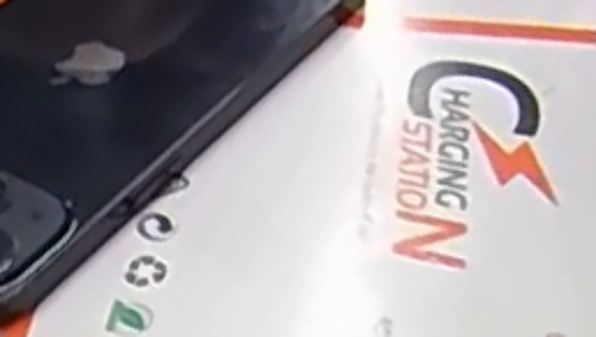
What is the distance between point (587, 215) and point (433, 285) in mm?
38

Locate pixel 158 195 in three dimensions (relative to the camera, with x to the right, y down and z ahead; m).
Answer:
(-0.030, 0.006, 0.285)

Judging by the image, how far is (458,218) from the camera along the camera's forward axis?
0.928 ft

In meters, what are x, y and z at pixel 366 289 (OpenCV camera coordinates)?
(0.014, 0.024, 0.266)

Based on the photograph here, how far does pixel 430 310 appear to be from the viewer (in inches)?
10.28

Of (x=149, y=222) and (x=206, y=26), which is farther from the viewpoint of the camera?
(x=206, y=26)

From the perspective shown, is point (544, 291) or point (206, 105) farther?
point (206, 105)

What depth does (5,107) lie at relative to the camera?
29.9cm

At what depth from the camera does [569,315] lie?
257 millimetres

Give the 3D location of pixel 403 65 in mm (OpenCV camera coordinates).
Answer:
(26, -25, 324)

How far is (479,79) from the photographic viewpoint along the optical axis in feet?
1.035

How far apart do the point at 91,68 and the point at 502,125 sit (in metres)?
0.098

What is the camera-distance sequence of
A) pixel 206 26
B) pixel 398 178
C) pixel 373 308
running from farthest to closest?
pixel 206 26 → pixel 398 178 → pixel 373 308

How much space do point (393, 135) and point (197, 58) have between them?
51 millimetres

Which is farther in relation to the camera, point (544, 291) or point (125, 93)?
point (125, 93)

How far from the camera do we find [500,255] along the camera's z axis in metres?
0.272

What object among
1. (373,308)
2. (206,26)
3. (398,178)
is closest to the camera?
(373,308)

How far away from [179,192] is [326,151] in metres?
0.034

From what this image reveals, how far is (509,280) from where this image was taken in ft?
0.875

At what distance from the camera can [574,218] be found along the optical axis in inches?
10.98

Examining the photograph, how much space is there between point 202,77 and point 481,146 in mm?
67

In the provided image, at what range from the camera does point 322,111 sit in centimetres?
30.6

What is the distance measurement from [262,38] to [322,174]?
0.046 metres
